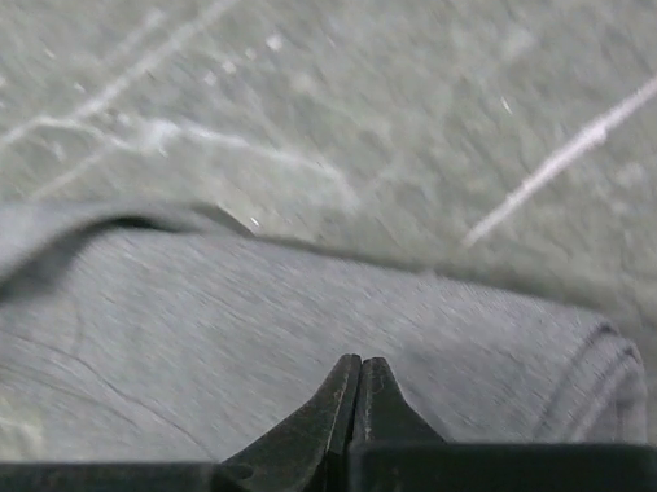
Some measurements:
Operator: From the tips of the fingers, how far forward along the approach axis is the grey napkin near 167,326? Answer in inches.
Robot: 1.8 inches
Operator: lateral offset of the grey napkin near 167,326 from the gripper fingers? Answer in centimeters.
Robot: 7.6 centimeters to the left
